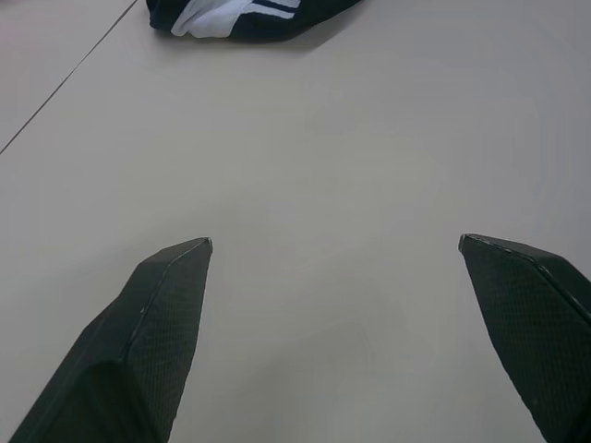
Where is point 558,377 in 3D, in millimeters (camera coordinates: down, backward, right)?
(28, -66, 48)

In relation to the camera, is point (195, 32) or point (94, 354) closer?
point (94, 354)

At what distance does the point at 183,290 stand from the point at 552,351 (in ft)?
0.242

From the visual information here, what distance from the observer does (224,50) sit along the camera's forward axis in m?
0.290

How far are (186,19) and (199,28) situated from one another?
0.48 inches

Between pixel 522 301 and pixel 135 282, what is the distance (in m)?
0.078

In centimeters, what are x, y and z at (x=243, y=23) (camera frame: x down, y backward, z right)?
(-15.4, -27.8, -4.1)

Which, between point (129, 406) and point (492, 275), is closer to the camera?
point (129, 406)

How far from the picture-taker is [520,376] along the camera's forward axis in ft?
0.248

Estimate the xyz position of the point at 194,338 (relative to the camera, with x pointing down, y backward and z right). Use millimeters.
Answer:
(27, -85, -24)

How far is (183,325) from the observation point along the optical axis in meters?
0.077

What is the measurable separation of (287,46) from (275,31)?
14 millimetres

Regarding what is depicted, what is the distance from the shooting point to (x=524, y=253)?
0.255ft

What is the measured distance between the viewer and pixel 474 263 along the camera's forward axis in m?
0.094

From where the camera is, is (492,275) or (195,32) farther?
(195,32)

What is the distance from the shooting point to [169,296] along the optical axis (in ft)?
0.231

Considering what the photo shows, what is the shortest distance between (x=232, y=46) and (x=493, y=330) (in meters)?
0.282

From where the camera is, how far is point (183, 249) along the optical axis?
87mm

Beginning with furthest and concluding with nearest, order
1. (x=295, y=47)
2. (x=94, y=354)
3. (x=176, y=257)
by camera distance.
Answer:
(x=295, y=47) > (x=176, y=257) > (x=94, y=354)

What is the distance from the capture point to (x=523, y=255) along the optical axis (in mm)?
76

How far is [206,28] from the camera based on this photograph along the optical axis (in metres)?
0.288

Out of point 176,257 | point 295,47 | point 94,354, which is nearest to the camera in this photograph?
point 94,354

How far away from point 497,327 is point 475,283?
0.047 feet
